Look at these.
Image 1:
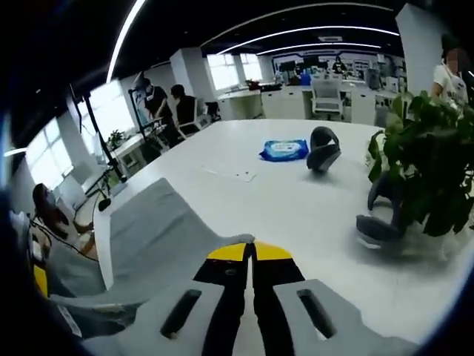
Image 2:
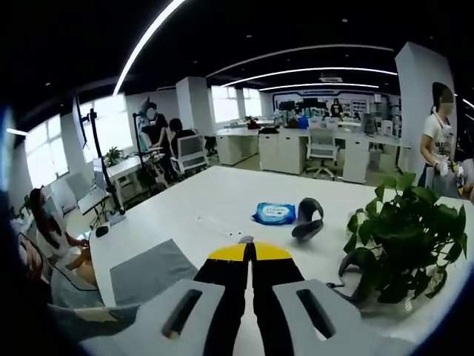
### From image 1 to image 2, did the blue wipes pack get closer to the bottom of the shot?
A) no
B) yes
B

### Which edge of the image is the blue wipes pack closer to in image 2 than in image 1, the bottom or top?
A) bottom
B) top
A

